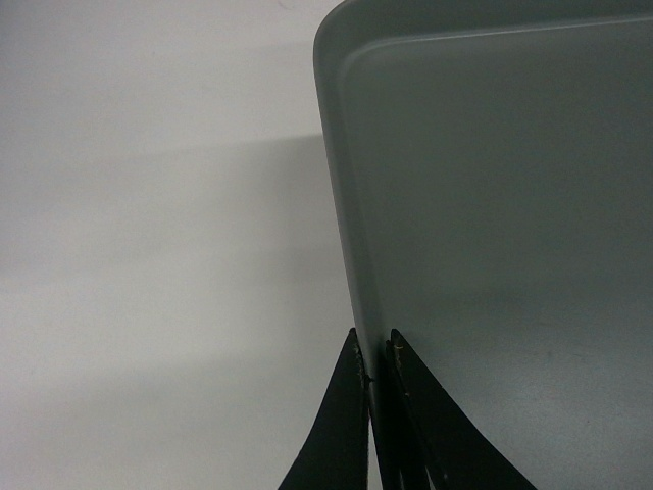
1. Compare the depth of the spot at 114,283 and the spot at 191,61; which is closer to the camera?
the spot at 114,283
2. Does the spot at 497,278 appear deeper in the image than the spot at 270,104? Return a boolean.
false
3. How much more distant from the viewpoint is the spot at 82,372 than the spot at 353,462? Measure in centimetres.
9.9 cm
4. Tell me the distance from the viewpoint to the spot at 176,83. Measure in centimetres.
24.2 cm
5. Quick check: how far is the spot at 497,278 from the spot at 82,372? Measure in centimetres.
15.8 cm
